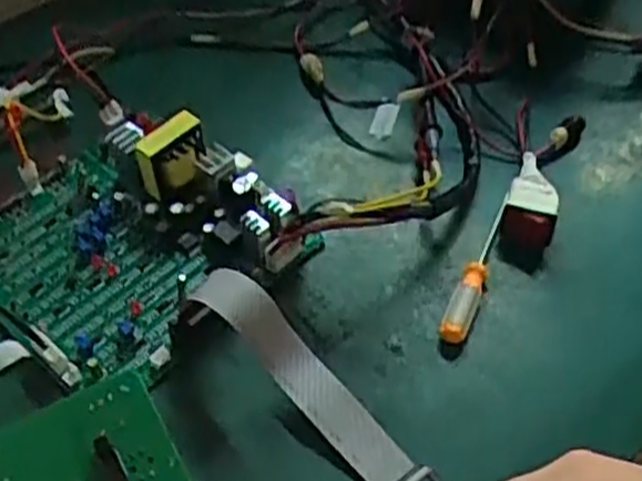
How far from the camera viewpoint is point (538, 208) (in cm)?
49.0

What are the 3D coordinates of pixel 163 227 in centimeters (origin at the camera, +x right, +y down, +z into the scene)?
(-9.5, -0.8, 49.9)

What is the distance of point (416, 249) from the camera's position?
0.508 m

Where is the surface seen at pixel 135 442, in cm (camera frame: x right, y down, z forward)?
(-9.1, 10.0, 40.8)

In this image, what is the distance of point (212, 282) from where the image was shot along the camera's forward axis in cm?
42.5

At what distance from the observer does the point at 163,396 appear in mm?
449

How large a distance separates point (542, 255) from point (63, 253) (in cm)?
29.1

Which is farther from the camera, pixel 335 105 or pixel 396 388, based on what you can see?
pixel 335 105

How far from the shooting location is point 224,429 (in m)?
0.437

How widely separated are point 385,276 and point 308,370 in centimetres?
8.8

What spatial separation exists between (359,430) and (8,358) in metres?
0.198

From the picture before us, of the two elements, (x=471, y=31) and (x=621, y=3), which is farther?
(x=621, y=3)

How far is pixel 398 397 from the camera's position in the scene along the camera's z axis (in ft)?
1.455

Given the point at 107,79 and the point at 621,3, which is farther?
the point at 621,3

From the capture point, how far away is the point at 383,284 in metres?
0.491

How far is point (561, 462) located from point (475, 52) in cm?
36.3

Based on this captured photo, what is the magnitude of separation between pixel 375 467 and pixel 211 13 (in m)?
0.352

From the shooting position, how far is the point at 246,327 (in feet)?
1.372

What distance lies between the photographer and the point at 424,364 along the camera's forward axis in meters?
0.461

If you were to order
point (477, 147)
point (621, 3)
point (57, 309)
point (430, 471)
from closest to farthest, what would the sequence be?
point (430, 471) < point (57, 309) < point (477, 147) < point (621, 3)

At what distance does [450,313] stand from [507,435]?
74 mm

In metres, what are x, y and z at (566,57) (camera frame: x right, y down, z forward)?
(0.180, -0.135, 0.613)

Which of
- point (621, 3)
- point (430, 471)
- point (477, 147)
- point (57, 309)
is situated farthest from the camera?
point (621, 3)
